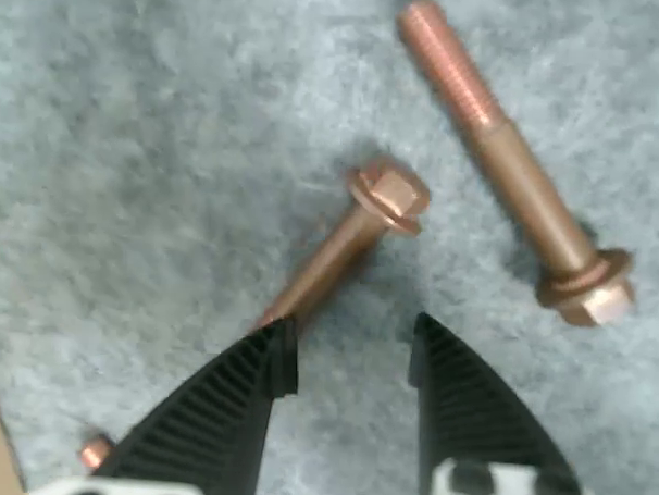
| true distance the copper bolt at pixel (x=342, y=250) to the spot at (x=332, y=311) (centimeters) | 2.5 |
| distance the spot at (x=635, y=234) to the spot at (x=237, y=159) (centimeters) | 11.1 |
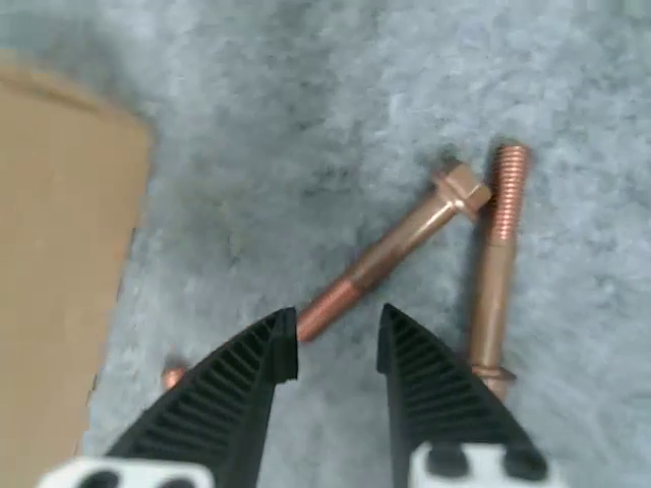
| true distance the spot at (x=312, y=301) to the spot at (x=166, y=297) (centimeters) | 5.1 |
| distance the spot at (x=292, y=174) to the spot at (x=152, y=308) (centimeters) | 6.8 |
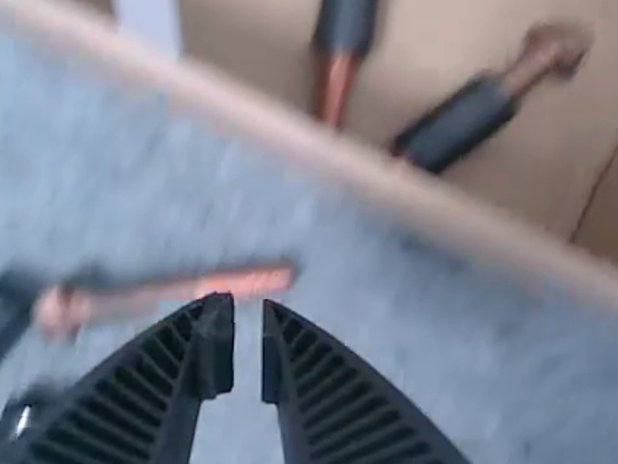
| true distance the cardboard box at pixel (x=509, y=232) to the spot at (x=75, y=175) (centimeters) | 12.5 |
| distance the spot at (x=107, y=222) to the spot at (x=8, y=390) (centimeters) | 5.8 |
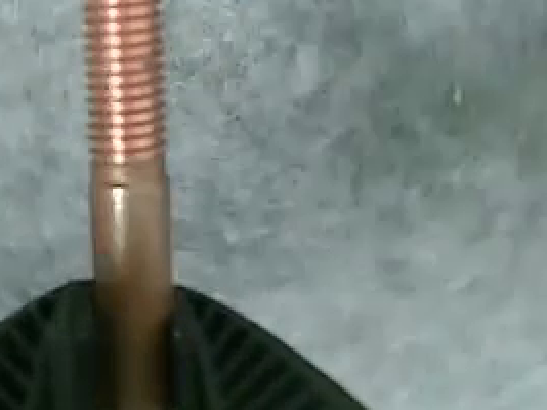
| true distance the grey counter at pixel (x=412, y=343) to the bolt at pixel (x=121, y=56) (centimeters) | 11.9 |
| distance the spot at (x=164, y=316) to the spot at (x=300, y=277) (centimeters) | 7.9 |
